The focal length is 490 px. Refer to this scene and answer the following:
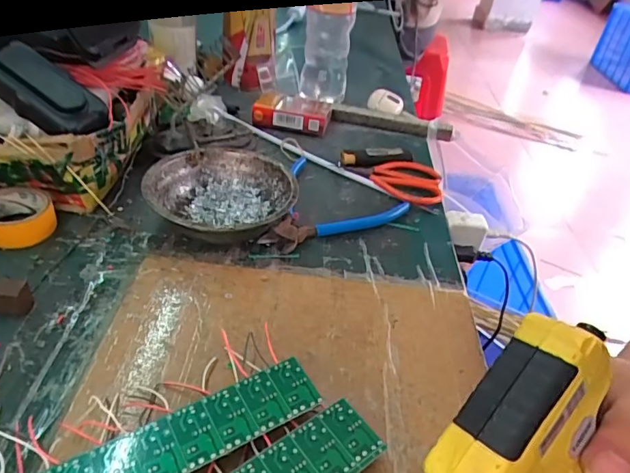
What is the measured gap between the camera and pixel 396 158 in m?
0.555

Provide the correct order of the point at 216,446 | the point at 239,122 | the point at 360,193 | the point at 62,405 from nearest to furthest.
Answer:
1. the point at 216,446
2. the point at 62,405
3. the point at 360,193
4. the point at 239,122

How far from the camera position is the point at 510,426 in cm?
17.9

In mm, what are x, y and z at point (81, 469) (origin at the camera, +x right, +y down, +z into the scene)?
(-116, 116, 245)

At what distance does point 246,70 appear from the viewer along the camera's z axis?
66.0 cm

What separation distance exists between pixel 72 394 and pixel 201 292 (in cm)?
11.0

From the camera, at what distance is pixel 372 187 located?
51.6 centimetres

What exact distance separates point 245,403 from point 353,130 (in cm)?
43.2

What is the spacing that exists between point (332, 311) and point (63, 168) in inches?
9.75

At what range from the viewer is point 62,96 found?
40.2 cm

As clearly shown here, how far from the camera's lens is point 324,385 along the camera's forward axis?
0.319 meters

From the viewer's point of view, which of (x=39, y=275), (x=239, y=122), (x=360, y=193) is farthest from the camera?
(x=239, y=122)

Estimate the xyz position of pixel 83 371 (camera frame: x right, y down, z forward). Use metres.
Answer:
(-0.144, 0.084, 0.307)

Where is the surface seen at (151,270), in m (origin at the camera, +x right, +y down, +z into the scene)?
(-0.127, 0.026, 0.382)

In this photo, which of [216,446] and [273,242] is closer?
[216,446]

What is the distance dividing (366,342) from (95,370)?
17.9cm

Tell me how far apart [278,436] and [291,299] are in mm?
118

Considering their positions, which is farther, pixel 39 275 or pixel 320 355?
pixel 39 275

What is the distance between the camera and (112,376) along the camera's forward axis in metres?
0.305

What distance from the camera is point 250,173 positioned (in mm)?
473

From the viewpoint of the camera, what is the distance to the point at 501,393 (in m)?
0.187

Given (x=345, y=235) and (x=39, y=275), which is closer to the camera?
(x=39, y=275)

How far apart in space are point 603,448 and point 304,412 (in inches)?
5.80
